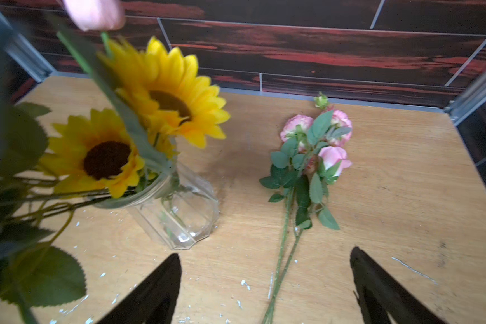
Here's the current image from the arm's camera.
Query: Is the vase beyond where the jaws end up after a 0.3 m advance along their pointing direction? (Y/N)
Result: N
Query: Say whether the arm needs to shift left or right to align with the vase.
Result: left
